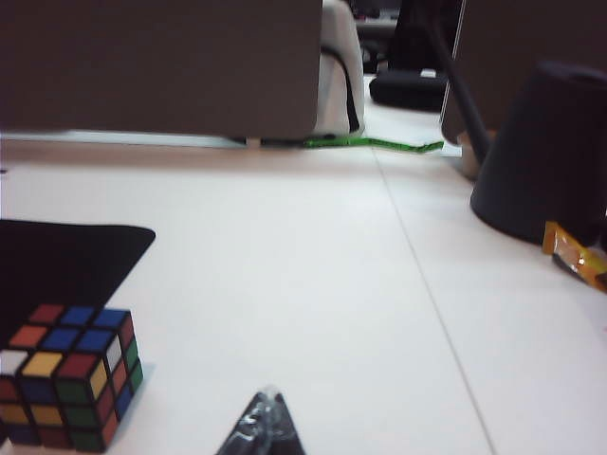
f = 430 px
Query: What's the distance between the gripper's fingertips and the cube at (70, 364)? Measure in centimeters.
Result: roughly 18.2 centimeters
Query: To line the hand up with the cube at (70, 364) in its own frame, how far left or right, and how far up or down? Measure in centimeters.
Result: 12.0 centimeters left; 10.1 centimeters down
